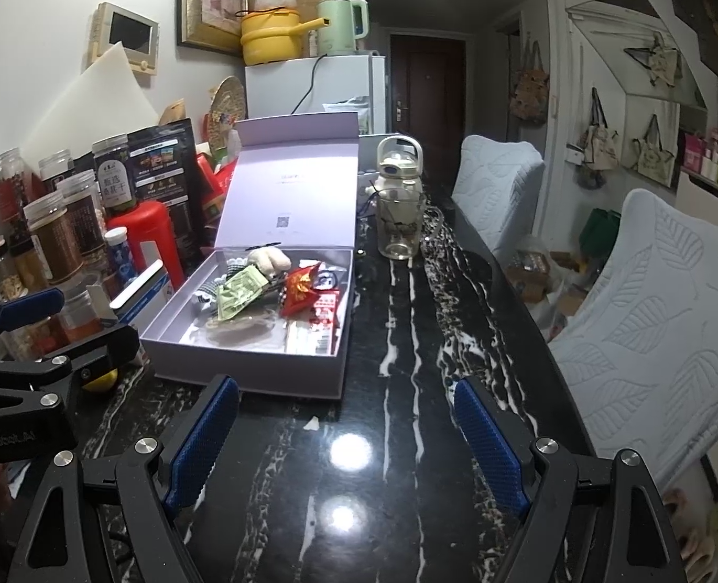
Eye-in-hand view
1. Please tell me the depth of the spot at pixel [406, 540] as seen from the camera. Use inches. Number only.
7.3
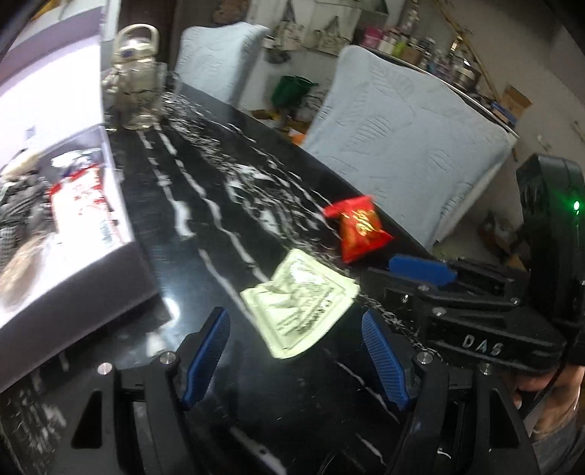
2. Please tell me the depth of the spot at pixel [391, 92] as seen from the camera. Use inches. Number only.
16.8
